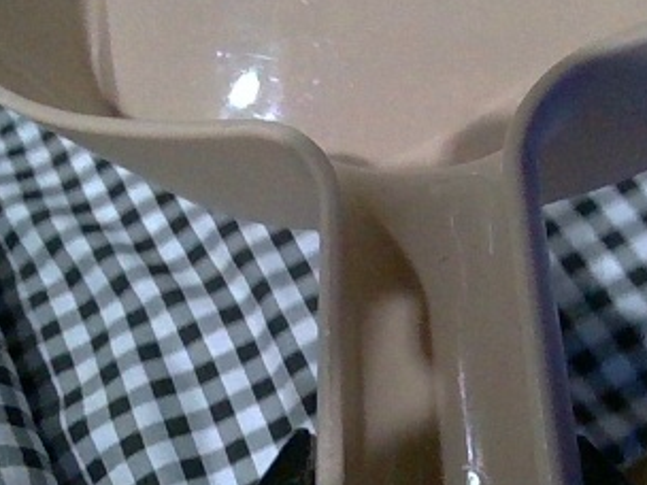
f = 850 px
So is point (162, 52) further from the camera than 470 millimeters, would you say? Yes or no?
No
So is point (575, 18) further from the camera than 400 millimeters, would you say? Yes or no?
No
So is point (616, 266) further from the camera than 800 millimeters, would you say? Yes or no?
No
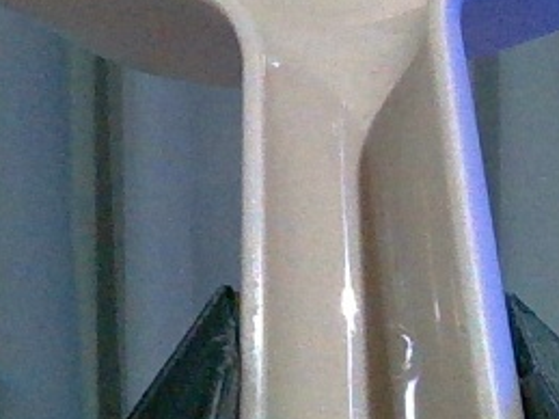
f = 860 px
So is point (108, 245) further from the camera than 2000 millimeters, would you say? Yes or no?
No
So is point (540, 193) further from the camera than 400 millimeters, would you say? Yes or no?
Yes
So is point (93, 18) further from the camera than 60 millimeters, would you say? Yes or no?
Yes
